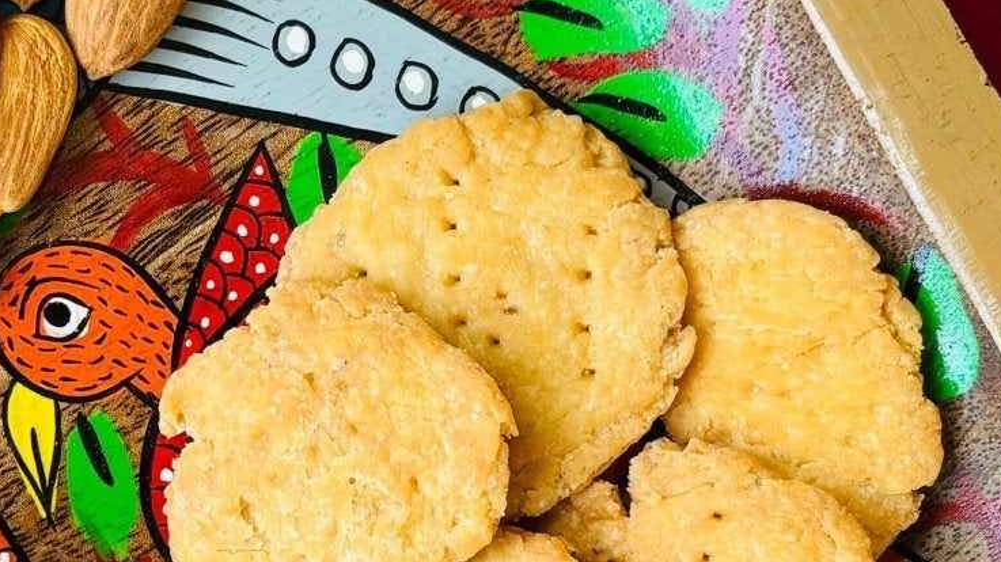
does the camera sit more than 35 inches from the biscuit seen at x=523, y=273 no
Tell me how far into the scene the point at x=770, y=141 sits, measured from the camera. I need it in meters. around 0.378 meters
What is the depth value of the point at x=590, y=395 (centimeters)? around 37.6 centimeters
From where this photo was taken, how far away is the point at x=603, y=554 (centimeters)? around 37.6 centimeters
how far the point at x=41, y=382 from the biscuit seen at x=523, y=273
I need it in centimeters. around 5.3 centimeters
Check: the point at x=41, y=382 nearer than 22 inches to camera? yes
